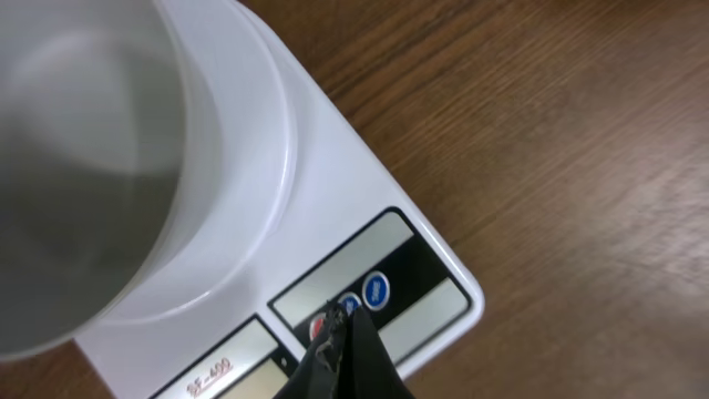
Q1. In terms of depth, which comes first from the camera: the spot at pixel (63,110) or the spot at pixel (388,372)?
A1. spot at pixel (388,372)

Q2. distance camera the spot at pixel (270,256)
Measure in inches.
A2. 5.9

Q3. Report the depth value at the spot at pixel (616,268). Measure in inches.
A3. 6.3

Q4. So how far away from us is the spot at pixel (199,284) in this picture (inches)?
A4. 5.4

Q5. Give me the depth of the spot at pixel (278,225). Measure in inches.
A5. 5.7

